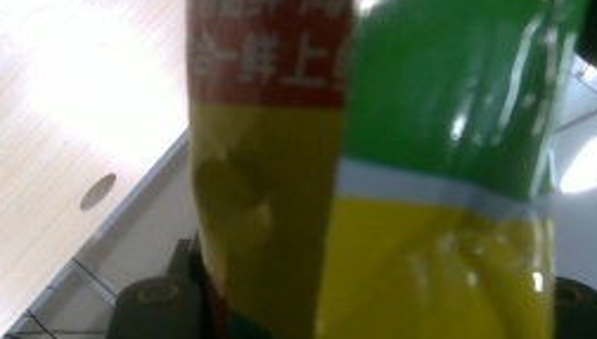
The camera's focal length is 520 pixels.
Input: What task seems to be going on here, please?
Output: A gripper seems to be picking up or holding a packaged item.
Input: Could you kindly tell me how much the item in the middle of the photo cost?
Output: I'm sorry, but its price can't be told from this photo.
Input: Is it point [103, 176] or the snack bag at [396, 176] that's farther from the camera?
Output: Point [103, 176]
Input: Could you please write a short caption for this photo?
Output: A shiny, colorful package is seen up close beside a light wooden surface.
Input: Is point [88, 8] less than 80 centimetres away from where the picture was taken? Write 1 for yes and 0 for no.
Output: 1
